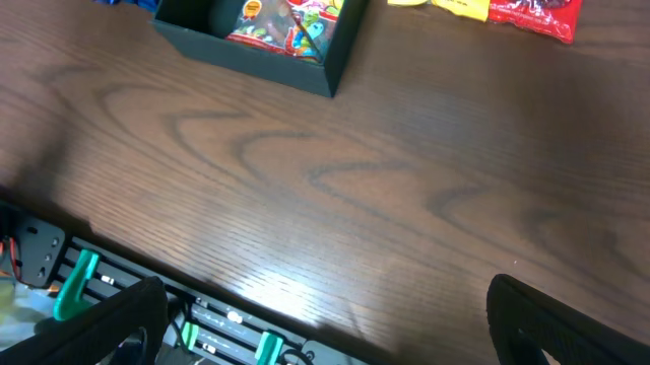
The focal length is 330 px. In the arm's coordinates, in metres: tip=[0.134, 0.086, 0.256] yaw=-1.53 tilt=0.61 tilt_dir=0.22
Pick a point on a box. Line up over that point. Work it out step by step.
Box: at (193, 21)
Going straight down, the gripper lands at: (354, 255)
Offset right in the image ≈ -0.191 m
Offset up in the image ≈ 0.280 m
Image right, in the arm's axes = (cos(yaw), sin(yaw)) = (cos(-1.53), sin(-1.53)) = (0.041, -0.999)
Image up, in the arm's axes = (-sin(yaw), cos(yaw)) = (0.999, 0.041)
Move = offset right * image right + offset up * image up = -0.191 * (0.041, -0.999) + 0.280 * (0.999, 0.041) = (0.272, 0.202) m
Goal = tip + move = (0.134, 0.086) + (0.272, 0.202) = (0.406, 0.288) m
Length of the move = sqrt(0.272^2 + 0.202^2) = 0.339 m
Lined up before moving (within 0.02 m)? 0.339 >= 0.02, so no
